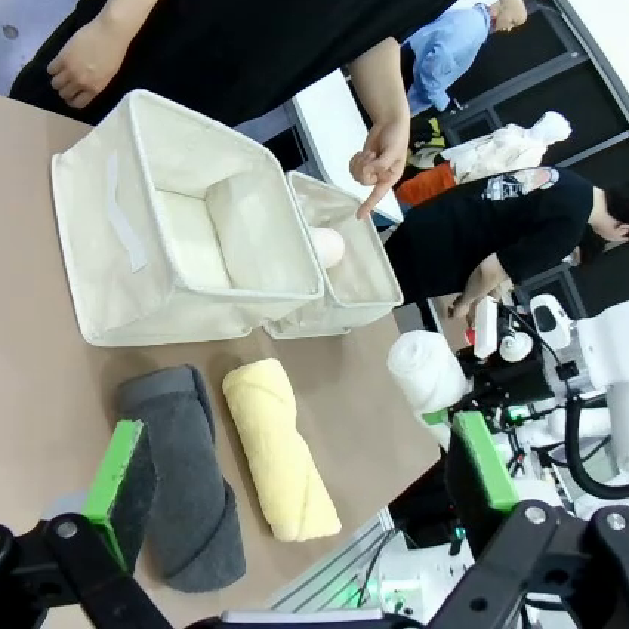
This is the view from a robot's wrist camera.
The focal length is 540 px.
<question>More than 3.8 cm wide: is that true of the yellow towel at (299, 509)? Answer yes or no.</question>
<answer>yes</answer>
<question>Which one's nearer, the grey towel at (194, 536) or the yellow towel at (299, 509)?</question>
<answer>the grey towel</answer>
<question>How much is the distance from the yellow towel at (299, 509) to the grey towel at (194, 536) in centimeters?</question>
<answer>17.5 cm</answer>
